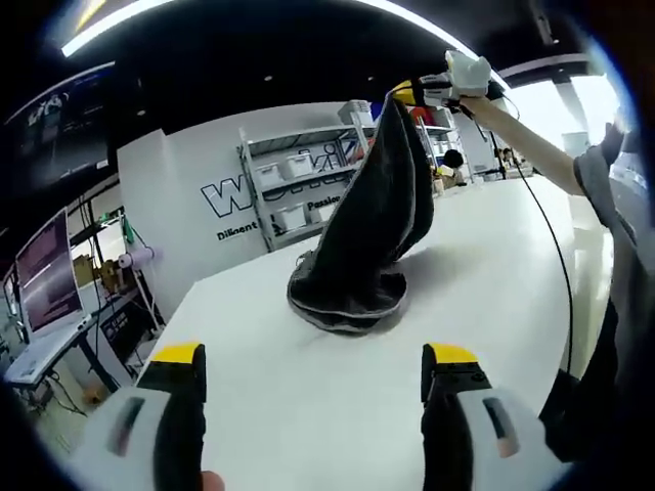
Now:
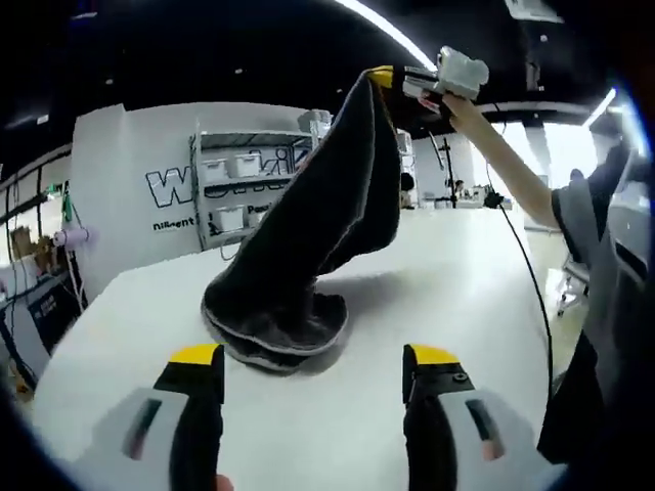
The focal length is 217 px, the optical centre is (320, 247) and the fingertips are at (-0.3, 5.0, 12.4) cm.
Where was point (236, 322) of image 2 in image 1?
[321, 303]
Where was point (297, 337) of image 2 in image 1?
[369, 306]
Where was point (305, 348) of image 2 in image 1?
[376, 312]
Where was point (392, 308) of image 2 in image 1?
[447, 277]
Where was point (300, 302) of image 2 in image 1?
[370, 282]
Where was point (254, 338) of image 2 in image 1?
[337, 311]
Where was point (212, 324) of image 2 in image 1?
[299, 308]
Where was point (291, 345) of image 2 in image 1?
[365, 312]
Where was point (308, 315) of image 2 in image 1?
[377, 290]
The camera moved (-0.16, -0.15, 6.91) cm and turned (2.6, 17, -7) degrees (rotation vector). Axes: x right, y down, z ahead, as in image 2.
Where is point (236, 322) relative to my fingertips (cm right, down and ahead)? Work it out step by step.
Match in image 1: (321, 303)
Lens distortion: too large to triangulate
Estimated depth ≈ 24.8 cm
Right of the camera ≈ -10.6 cm
Down from the camera ≈ 9.5 cm
Offset = (right, down, depth) − fingertips = (-10.6, 9.5, 24.8) − (-0.3, 5.0, 12.4) = (-10.3, 4.5, 12.4) cm
Would the fingertips close on that exact spot? no
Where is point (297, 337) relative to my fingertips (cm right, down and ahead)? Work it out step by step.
Match in image 1: (369, 306)
Lens distortion: too large to triangulate
Estimated depth ≈ 21.6 cm
Right of the camera ≈ -2.5 cm
Down from the camera ≈ 9.6 cm
Offset = (right, down, depth) − fingertips = (-2.5, 9.6, 21.6) − (-0.3, 5.0, 12.4) = (-2.2, 4.6, 9.2) cm
Would the fingertips close on that exact spot? no
